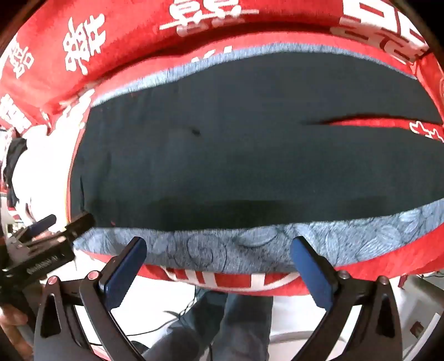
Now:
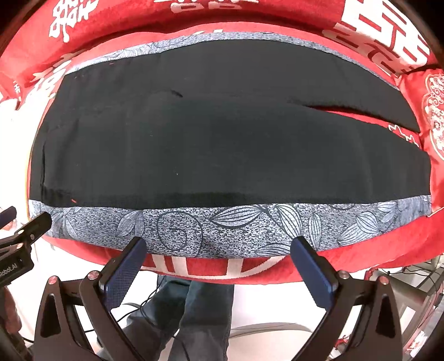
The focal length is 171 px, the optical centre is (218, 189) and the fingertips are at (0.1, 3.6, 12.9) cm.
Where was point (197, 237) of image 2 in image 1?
[221, 255]
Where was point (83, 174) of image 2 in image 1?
[118, 202]
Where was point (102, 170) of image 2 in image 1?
[132, 199]
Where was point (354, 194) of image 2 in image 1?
[372, 207]
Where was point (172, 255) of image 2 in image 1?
[201, 270]
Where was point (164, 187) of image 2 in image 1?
[187, 214]
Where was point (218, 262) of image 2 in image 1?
[242, 277]
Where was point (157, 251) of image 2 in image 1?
[188, 267]
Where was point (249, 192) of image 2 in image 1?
[266, 214]
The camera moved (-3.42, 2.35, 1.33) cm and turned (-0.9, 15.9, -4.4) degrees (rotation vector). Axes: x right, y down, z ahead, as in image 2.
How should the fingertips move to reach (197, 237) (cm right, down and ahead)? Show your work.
Match in image 1: (221, 255)
Lens distortion: small
Without the rotation = (221, 255) rotated by (0.9, -15.9, 4.4) degrees = (167, 253)
Parallax in x = 167 - 197 = -30 px
Pixels from centre = 167 - 218 = -51 px
Depth = (focal length * move right - pixels from centre * move ahead) / parallax = (171 * (-3.42) - (-51) * 1.33) / (-30) = (-584.82 - (-67.83)) / (-30) = -516.99 / (-30) = 17.2 cm
Right of the camera ~ -2.2 cm
Down from the camera ~ 5.0 cm
Offset = (right, down, depth) - fingertips = (-2.2, 5.0, 17.2) - (0.1, 3.6, 12.9) = (-2.3, 1.4, 4.3) cm
Would the fingertips close on that exact spot? no
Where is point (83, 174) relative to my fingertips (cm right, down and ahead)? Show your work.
Match in image 1: (118, 202)
Lens distortion: too large to triangulate
Depth ~ 17.0 cm
Right of the camera ~ -17.4 cm
Down from the camera ~ -1.9 cm
Offset = (right, down, depth) - fingertips = (-17.4, -1.9, 17.0) - (0.1, 3.6, 12.9) = (-17.5, -5.5, 4.1) cm
Would the fingertips close on that exact spot? no
